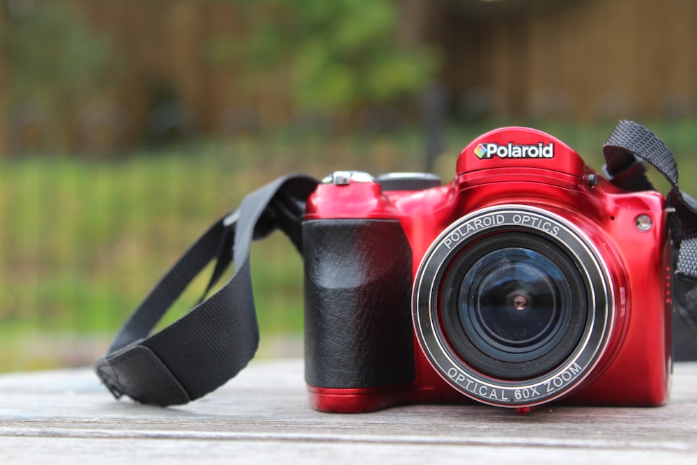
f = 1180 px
Prompt: How wide is the camera at pixel (486, 283), so I know how far to open the claw?
Options: 8.3 in | 4.5 in
Response: 4.5 in

Prompt: Distance between the mode dial at pixel (408, 181) and the camera grip at pixel (357, 304) please
Options: 0.4 in | 0.7 in | 1.2 in | 2.1 in
Response: 2.1 in

Prompt: Would you mind estimating how wide the lens glass at pixel (513, 305) is?
Options: 1.8 in | 1.0 in | 5.5 in | 3.2 in
Response: 1.8 in

Prompt: Could you tell me the width of the camera grip at pixel (357, 304)?
Options: 2.9 in | 2.0 in | 1.3 in
Response: 1.3 in

Prompt: How long would a straight line from the camera at pixel (486, 283) to the lens barrel at pixel (513, 305) be (inches)?
Response: 0.4 in

Prompt: Before I do anything, I need to know how wide the silver lens ring at pixel (569, 358) is.
Options: 24.1 in | 5.2 in | 11.2 in | 2.4 in
Response: 2.4 in

